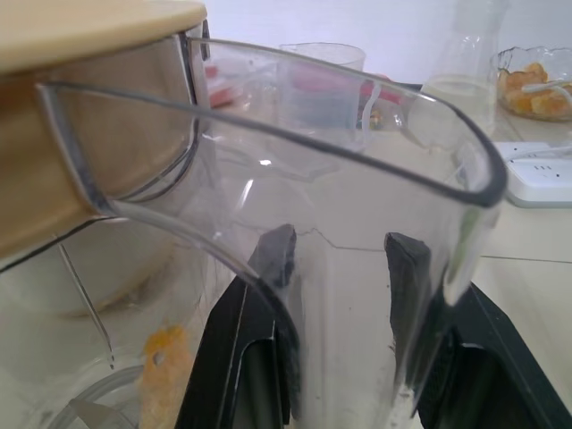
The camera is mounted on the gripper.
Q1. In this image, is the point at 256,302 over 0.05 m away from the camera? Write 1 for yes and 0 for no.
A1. 1

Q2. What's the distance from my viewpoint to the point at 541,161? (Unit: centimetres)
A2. 34.7 cm

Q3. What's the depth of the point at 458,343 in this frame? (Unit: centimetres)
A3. 6.2 cm

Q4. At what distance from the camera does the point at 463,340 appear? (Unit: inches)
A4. 2.4 in

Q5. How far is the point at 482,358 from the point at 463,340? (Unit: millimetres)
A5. 4 mm

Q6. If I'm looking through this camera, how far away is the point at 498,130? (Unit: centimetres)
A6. 42.8 cm

